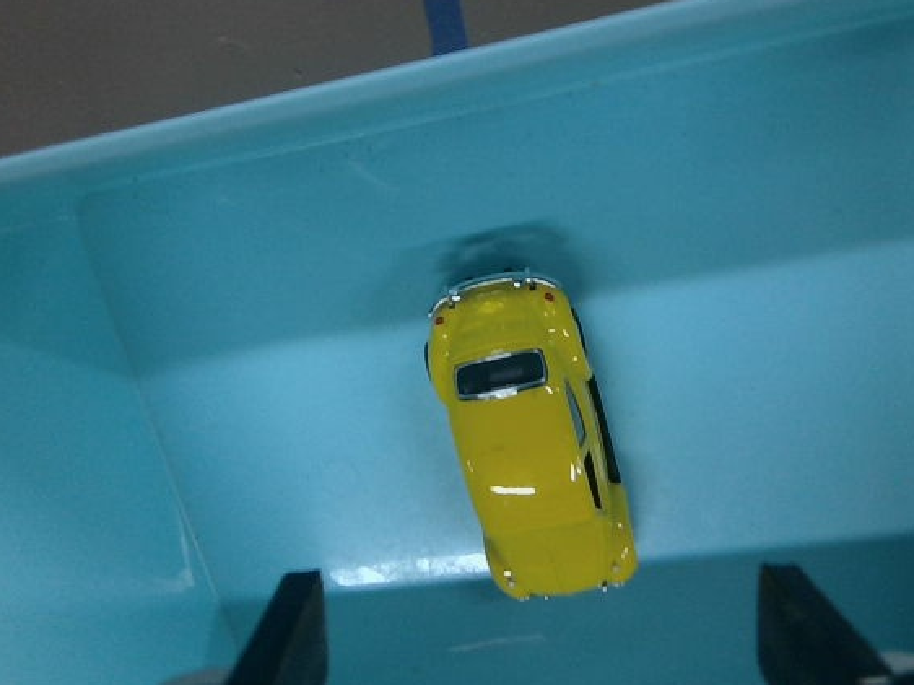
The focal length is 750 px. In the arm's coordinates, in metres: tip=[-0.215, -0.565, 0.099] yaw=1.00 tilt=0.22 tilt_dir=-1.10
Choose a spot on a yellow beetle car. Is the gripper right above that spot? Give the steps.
Yellow beetle car: at (504, 352)
Spot straight below the gripper: (546, 476)
Error right in the picture ≈ -0.012 m
Error up in the picture ≈ 0.035 m
Picture right, in the arm's axes = (cos(yaw), sin(yaw)) = (cos(1.00), sin(1.00)) = (0.540, 0.841)
Picture up, in the arm's axes = (-sin(yaw), cos(yaw)) = (-0.841, 0.540)
Move = error right × picture right + error up × picture up = -0.012 × (0.540, 0.841) + 0.035 × (-0.841, 0.540) = (-0.036, 0.009) m
Goal = tip + move = (-0.215, -0.565) + (-0.036, 0.009) = (-0.251, -0.556) m
Length of the move = √((-0.036)² + 0.009²) = 0.037 m
Lined up (within 0.02 m)? 0.037 ≥ 0.02, so no
